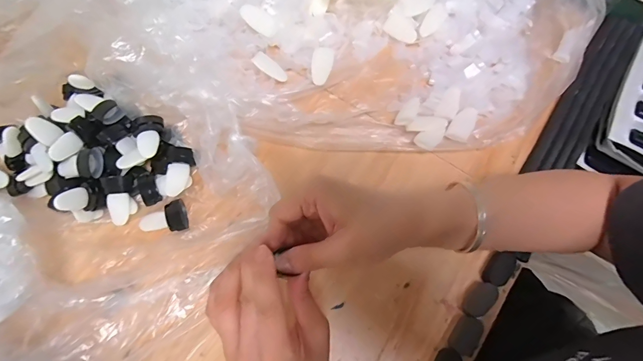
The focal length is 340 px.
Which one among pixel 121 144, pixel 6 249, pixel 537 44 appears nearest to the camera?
pixel 6 249

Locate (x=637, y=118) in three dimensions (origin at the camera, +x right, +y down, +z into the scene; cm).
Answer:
(39.2, -7.6, 43.4)

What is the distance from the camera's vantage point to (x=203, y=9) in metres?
0.417

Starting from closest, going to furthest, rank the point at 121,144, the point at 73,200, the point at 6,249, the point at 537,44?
the point at 6,249 < the point at 73,200 < the point at 121,144 < the point at 537,44

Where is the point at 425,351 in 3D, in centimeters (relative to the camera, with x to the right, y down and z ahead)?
(10.2, 16.9, 33.6)

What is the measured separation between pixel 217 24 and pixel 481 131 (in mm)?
338

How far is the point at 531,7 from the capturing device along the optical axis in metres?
0.428

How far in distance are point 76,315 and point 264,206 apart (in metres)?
0.210

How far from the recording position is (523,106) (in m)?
0.399

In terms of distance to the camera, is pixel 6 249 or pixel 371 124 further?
pixel 371 124

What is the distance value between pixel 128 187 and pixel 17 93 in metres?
0.156

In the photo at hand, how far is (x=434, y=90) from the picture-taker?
0.409m

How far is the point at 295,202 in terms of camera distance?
248mm

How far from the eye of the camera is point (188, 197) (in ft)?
1.226

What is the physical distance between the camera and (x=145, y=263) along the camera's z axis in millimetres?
352

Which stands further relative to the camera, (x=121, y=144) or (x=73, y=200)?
(x=121, y=144)

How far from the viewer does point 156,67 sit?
362mm

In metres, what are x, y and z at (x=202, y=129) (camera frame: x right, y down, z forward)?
(-0.126, -0.054, 0.355)

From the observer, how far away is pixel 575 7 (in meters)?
0.403

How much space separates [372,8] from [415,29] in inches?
2.46

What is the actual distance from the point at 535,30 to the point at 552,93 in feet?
0.269

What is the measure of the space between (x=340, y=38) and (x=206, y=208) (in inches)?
10.22

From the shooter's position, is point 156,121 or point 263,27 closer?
point 156,121
